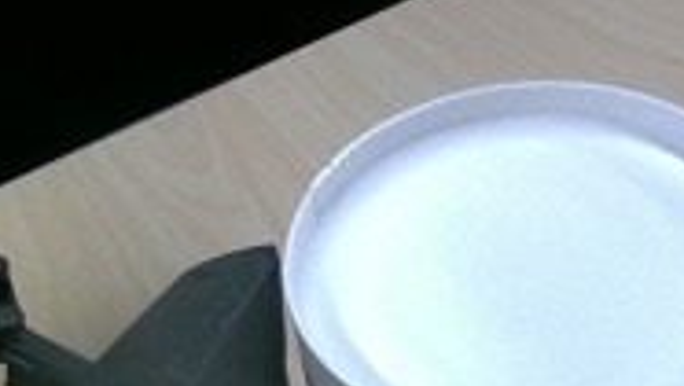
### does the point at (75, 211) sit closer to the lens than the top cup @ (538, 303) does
No.

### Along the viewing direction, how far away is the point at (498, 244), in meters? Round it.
Looks like 0.10 m.

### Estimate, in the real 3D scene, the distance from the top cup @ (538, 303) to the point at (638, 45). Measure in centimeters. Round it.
Looks like 39 cm.

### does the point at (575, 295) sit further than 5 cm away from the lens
Yes.

